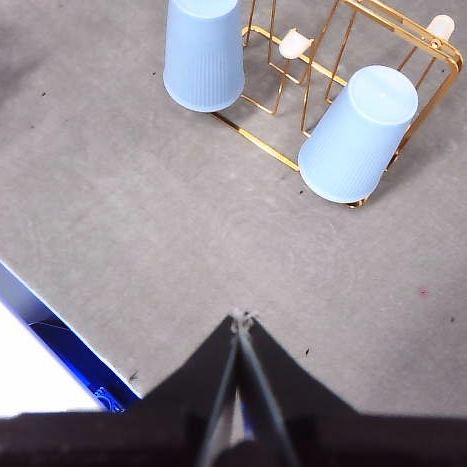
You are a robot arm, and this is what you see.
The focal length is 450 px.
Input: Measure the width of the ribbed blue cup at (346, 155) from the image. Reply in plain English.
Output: 2.5 in, roughly.
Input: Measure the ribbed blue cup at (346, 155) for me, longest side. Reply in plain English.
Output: I'd say 5.0 in.
